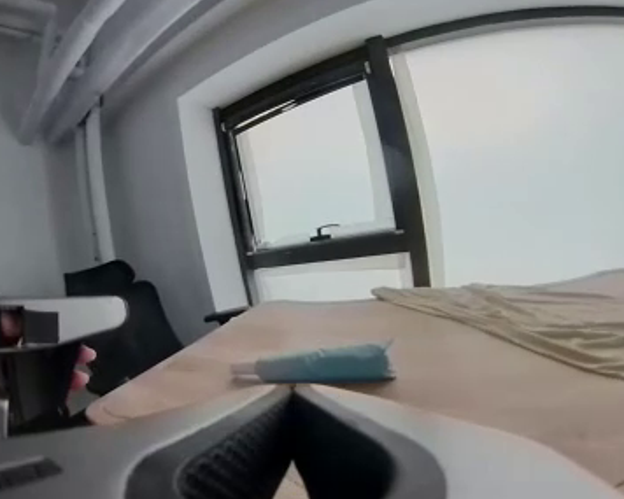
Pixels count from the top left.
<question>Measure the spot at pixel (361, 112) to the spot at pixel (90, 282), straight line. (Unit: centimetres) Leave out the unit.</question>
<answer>149.0</answer>
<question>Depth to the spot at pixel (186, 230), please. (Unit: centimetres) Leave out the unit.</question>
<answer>123.1</answer>
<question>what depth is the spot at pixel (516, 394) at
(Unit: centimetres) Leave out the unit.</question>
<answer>31.7</answer>
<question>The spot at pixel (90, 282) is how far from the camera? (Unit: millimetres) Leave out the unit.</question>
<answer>973</answer>
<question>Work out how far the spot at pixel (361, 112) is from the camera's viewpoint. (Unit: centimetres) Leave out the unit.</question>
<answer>115.8</answer>
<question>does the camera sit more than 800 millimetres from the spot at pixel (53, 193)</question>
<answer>yes</answer>
